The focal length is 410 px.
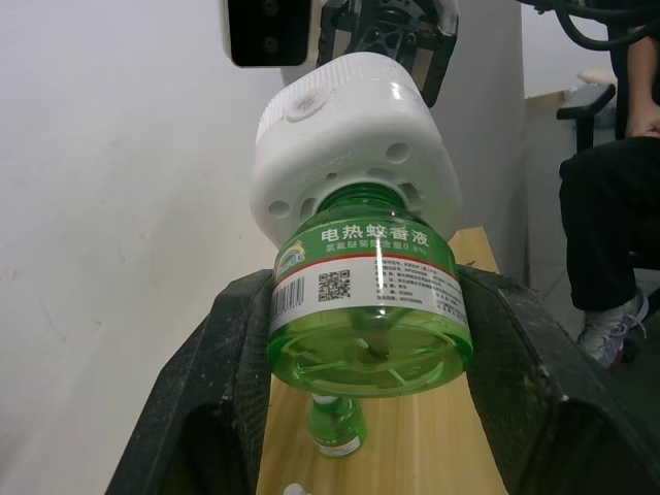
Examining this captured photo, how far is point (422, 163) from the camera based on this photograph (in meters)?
0.094

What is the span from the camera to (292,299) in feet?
0.251

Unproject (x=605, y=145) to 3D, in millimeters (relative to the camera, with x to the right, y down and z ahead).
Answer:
(605, -219, 881)

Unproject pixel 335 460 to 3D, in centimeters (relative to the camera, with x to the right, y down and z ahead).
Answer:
(0.5, 17.8, 33.7)

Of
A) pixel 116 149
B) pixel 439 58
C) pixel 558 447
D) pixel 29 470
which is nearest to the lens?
pixel 558 447

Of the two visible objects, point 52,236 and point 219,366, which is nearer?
point 219,366

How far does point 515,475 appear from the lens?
66 mm

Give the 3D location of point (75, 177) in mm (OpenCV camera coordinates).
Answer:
(-204, -55, 325)

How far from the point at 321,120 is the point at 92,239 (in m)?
0.304

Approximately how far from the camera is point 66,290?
0.298 metres

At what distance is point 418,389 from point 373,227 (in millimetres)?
38

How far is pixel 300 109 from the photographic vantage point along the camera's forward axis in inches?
3.85

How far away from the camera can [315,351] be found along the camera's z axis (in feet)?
0.252

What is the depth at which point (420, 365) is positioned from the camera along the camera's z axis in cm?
8.1

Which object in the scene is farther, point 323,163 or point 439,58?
point 439,58

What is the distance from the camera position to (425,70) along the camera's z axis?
0.168 m

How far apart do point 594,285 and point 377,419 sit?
2.520 ft

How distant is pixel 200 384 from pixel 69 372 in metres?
0.291

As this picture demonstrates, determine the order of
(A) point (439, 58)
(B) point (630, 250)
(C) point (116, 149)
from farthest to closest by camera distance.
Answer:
(B) point (630, 250)
(C) point (116, 149)
(A) point (439, 58)

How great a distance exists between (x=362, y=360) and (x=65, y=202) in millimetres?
317

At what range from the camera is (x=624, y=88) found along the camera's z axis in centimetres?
88.4

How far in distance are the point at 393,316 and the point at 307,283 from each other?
0.017 meters

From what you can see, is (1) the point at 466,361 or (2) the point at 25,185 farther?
(2) the point at 25,185
